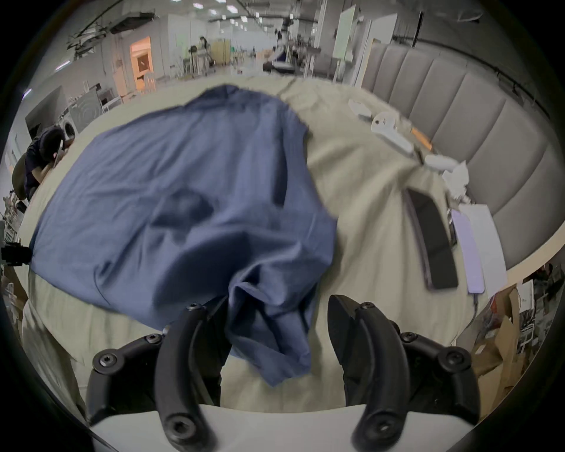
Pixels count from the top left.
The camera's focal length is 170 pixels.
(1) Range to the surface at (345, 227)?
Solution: I'd estimate 0.166 meters.
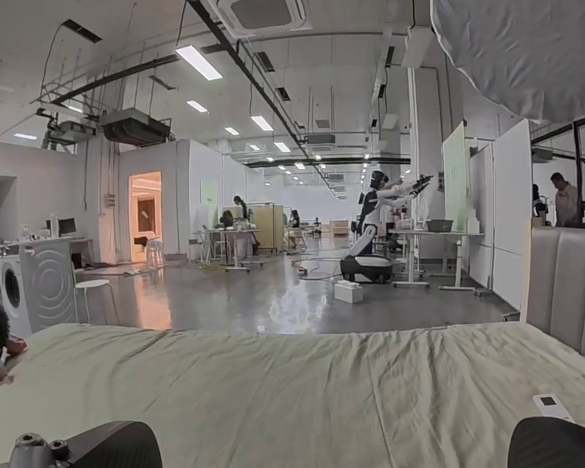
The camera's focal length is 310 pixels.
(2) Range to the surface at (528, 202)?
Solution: I'd estimate 2.100 meters.
